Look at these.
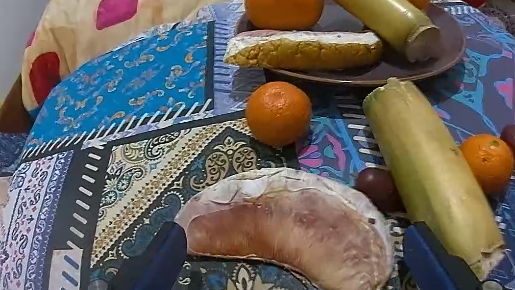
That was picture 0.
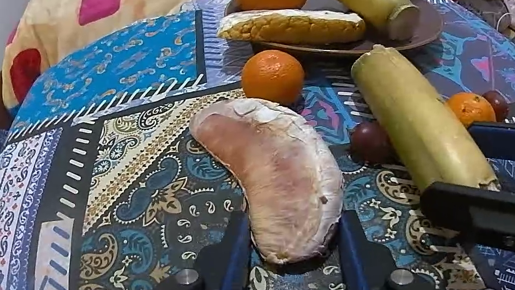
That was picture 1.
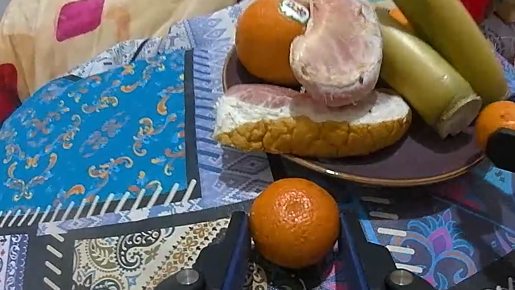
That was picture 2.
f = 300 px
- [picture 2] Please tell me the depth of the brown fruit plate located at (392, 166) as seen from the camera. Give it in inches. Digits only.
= 5.9
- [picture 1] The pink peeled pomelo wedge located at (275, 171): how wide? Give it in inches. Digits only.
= 1.7
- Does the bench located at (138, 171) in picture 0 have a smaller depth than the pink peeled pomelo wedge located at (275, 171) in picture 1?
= No
